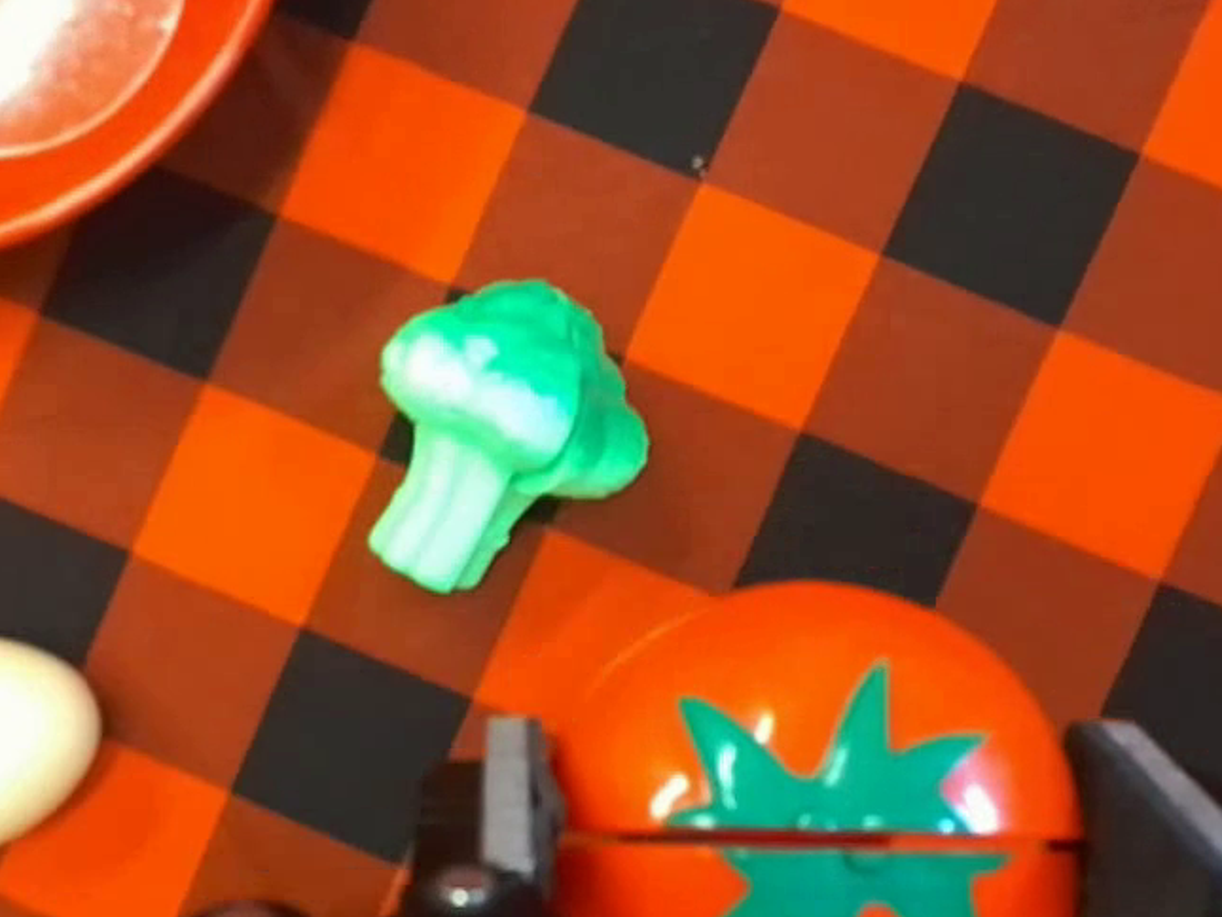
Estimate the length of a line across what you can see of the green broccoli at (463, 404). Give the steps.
Actual span ≈ 4.1 cm
Endpoints: (409, 320), (529, 504)
Span in pixels = √((529 − 409)² + (504 − 320)²) = 220 px
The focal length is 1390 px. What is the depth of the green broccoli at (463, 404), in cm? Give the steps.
Depth = focal length × actual span ÷ span in pixels = 1390 × 4.1 ÷ 220 = 25.9 cm
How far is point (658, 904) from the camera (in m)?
0.15
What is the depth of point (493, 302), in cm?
26.1
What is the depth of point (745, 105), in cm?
29.9
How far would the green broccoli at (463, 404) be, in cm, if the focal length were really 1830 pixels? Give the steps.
Depth = focal length × actual span ÷ span in pixels = 1830 × 4.1 ÷ 220 = 34.1 cm
